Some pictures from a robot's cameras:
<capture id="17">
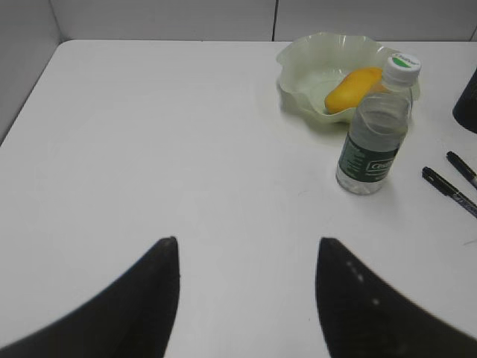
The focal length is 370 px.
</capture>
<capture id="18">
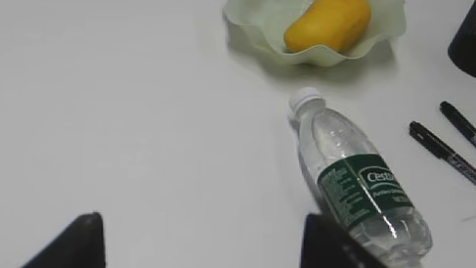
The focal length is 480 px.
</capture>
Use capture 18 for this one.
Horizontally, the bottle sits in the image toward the right.
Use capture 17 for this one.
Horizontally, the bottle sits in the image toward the right.
